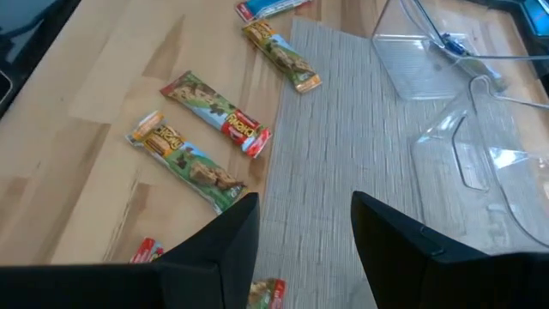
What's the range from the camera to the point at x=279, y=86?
~35.5 centimetres
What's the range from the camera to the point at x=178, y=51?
~34.6 centimetres
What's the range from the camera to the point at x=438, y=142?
~37.2 centimetres
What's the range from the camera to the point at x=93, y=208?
~24.9 centimetres
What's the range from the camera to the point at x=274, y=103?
~34.2 centimetres
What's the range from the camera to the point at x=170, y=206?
~26.4 centimetres
